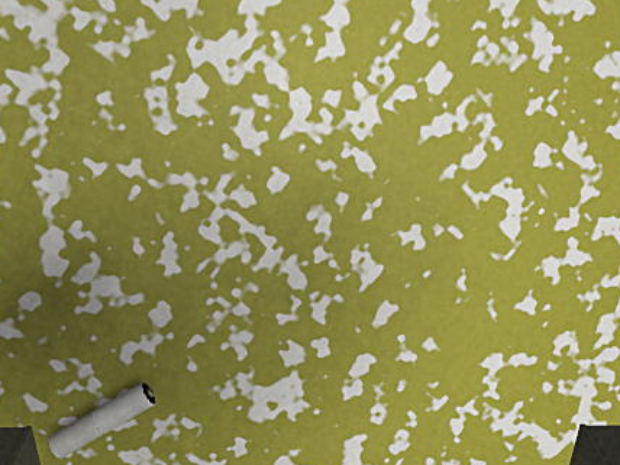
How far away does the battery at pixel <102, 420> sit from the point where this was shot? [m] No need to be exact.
about 0.25 meters
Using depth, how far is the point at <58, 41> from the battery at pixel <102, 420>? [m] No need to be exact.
about 0.15 meters
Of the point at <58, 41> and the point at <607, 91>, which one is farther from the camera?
the point at <607, 91>
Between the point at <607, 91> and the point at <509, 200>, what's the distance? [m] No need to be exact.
about 0.06 meters
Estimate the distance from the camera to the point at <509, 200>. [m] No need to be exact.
about 0.27 meters
